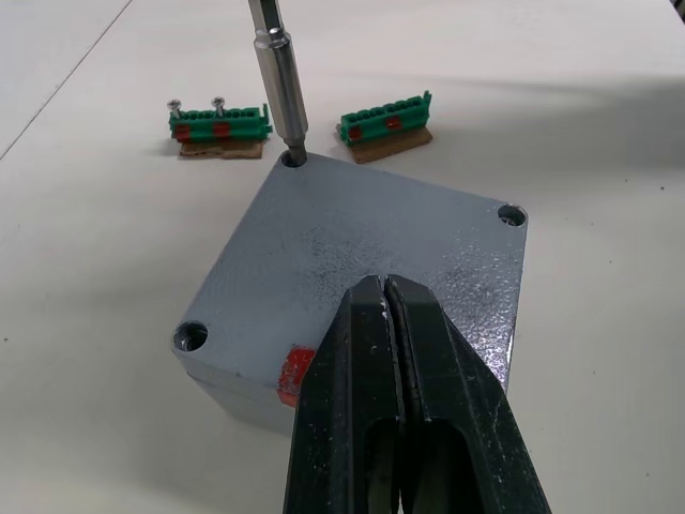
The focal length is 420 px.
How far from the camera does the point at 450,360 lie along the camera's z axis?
67 mm

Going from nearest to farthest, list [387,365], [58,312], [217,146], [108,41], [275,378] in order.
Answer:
[387,365]
[275,378]
[58,312]
[217,146]
[108,41]

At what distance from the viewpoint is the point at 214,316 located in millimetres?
98

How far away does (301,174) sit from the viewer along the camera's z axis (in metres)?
0.12

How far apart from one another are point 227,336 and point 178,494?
67 millimetres

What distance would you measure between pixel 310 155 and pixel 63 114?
18.9 centimetres

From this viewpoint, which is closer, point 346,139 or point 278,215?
point 278,215

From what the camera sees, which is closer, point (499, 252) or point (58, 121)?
point (499, 252)

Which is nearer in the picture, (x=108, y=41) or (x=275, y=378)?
(x=275, y=378)

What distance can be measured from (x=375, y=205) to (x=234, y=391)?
0.200ft

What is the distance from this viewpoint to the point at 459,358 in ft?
0.23

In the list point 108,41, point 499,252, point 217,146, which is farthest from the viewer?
point 108,41

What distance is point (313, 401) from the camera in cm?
6.3

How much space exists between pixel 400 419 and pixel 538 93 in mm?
255

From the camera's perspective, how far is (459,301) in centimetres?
10.1

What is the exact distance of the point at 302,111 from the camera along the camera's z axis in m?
0.13

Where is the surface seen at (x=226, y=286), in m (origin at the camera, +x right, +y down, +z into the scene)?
(-0.028, 0.008, 0.103)

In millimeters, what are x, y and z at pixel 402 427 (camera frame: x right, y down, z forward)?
(9, 25, 61)

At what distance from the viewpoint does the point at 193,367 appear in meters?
0.10

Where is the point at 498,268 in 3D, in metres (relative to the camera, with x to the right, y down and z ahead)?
(0.040, 0.003, 0.107)

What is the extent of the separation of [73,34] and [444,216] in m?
0.30

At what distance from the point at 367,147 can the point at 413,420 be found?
175 millimetres

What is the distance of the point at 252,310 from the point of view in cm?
9.9
